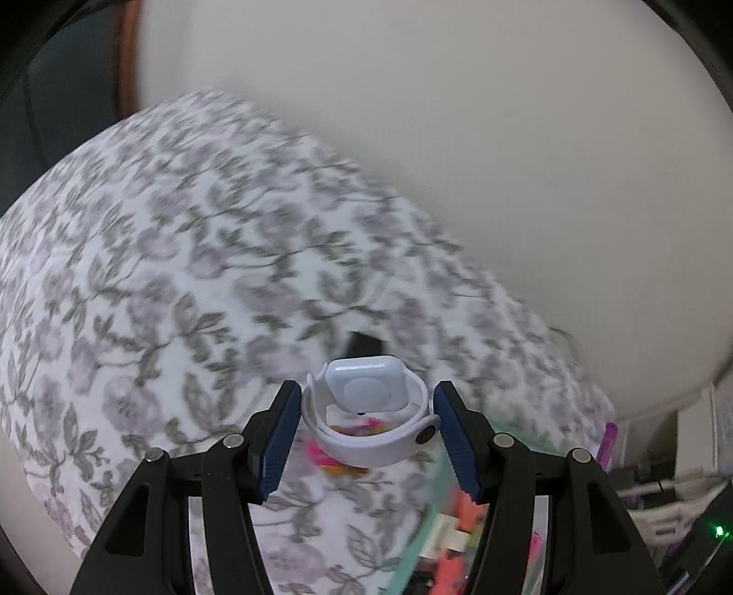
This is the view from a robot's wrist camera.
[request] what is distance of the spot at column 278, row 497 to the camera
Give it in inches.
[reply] I'd say 8.3 inches.
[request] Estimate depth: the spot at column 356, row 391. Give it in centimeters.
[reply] That's 12.3 centimeters.
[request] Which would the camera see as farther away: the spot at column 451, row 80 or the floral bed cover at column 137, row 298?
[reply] The spot at column 451, row 80 is more distant.
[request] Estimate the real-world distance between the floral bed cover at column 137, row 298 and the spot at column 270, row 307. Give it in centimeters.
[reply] It comes to 15.9 centimeters.
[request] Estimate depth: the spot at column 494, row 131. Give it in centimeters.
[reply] Its depth is about 31.2 centimeters.
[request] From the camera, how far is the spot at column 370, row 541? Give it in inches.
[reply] 8.5 inches from the camera.
